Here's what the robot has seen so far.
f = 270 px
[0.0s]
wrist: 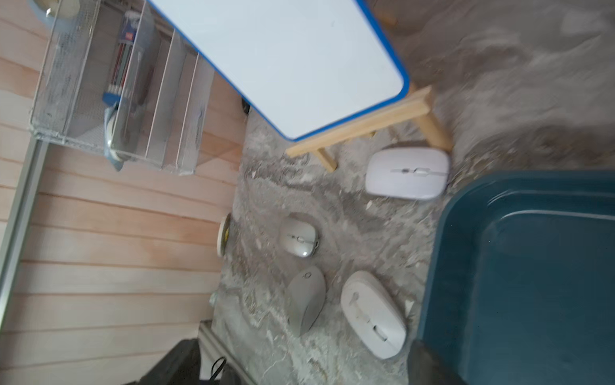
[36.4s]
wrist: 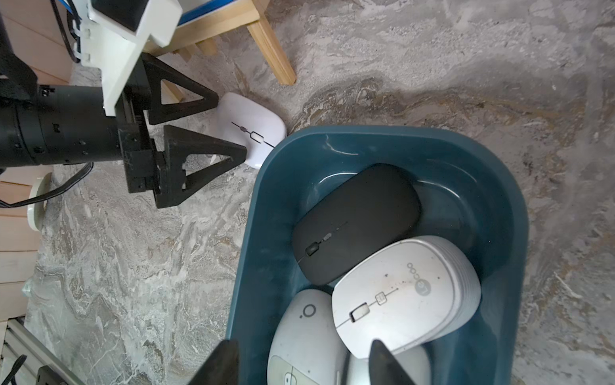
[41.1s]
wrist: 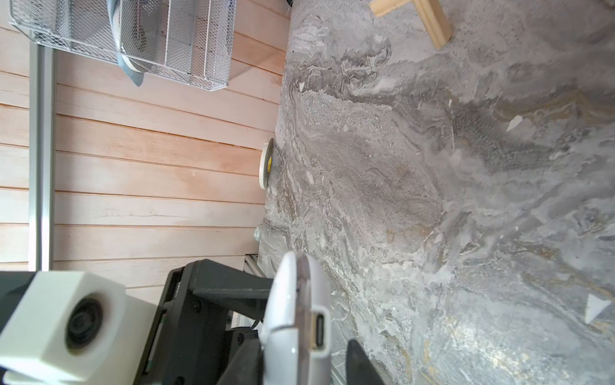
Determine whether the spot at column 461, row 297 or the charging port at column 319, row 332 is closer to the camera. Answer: the charging port at column 319, row 332
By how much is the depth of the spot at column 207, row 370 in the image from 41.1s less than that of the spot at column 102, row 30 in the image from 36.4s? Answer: 4.8cm
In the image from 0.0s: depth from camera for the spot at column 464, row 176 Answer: 29.2cm
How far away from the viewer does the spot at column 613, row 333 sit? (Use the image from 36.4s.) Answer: 15.3cm
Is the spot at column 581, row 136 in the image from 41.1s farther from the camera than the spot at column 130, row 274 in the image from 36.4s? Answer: no
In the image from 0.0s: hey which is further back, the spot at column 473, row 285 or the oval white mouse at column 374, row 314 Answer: the oval white mouse at column 374, row 314
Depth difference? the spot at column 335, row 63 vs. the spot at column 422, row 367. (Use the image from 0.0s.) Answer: 19.1cm
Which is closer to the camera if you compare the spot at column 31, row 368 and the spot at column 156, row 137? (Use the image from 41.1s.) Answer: the spot at column 31, row 368
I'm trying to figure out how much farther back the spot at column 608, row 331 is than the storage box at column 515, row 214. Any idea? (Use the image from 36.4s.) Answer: 2.2cm
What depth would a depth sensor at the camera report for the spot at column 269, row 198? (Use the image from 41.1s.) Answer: 63.2cm
